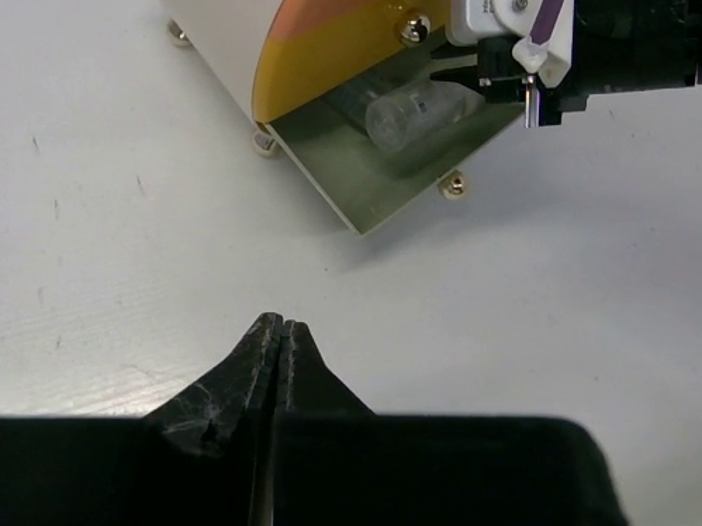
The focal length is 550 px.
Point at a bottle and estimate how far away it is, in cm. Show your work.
Location: (405, 116)
Opposite edges: (408, 84), (433, 133)
Size in pixels = √((433 - 408)² + (133 - 84)²) = 55 px
Real size ≈ 3.9 cm
Depth = focal length × real size / size in pixels = 550 × 3.9 / 55 = 39.0 cm
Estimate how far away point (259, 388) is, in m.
0.093
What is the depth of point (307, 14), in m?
0.281
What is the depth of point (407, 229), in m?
0.467
